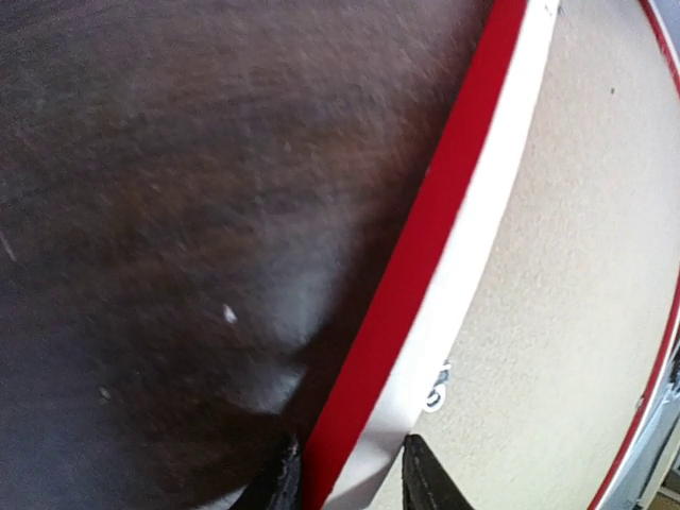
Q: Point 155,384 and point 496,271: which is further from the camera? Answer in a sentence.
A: Seen from the camera, of point 155,384 and point 496,271 the further one is point 496,271.
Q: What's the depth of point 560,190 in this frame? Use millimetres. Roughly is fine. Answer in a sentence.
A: The distance between the lens and point 560,190 is 123 millimeters.
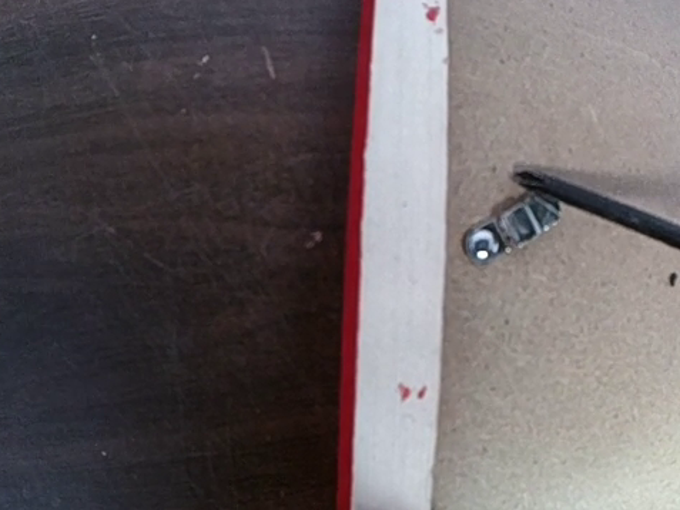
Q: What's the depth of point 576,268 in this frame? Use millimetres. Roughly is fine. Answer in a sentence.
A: The distance between the lens and point 576,268 is 97 millimeters.
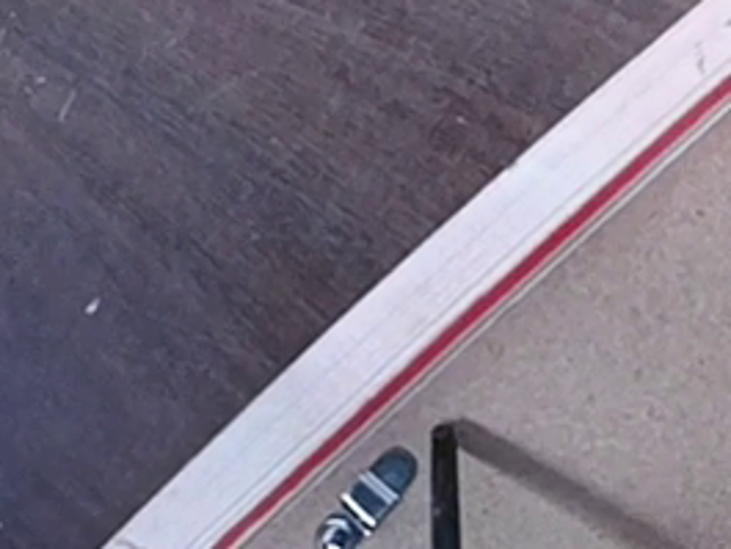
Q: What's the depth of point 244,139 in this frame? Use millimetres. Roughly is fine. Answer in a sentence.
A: The distance between the lens and point 244,139 is 210 millimeters.
